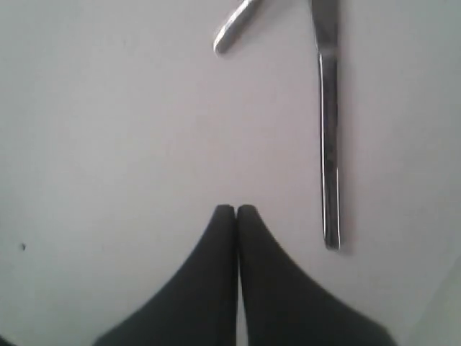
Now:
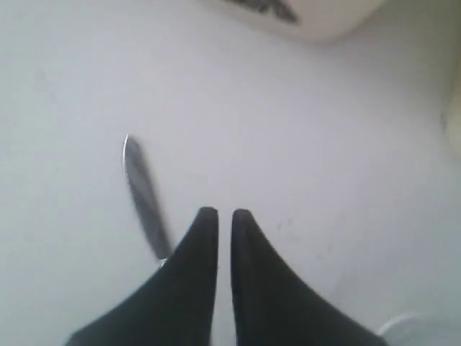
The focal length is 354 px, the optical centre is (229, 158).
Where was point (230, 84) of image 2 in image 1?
out of view
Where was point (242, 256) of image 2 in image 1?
on the gripper
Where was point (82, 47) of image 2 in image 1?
out of view
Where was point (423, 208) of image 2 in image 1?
out of view
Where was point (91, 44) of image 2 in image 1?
out of view
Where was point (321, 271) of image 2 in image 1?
out of view
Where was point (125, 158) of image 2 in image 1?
out of view
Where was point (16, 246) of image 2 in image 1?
[142, 39]
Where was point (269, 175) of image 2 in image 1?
out of view
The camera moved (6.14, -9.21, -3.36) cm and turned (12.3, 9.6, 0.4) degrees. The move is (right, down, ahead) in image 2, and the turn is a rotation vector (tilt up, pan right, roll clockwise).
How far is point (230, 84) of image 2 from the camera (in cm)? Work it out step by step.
In image 1: out of view, so can't triangulate
Depth by eye ≈ 28.5 cm
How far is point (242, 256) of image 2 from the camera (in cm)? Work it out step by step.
In image 1: it moves with the camera, so can't triangulate
Depth by eye ≈ 9.7 cm
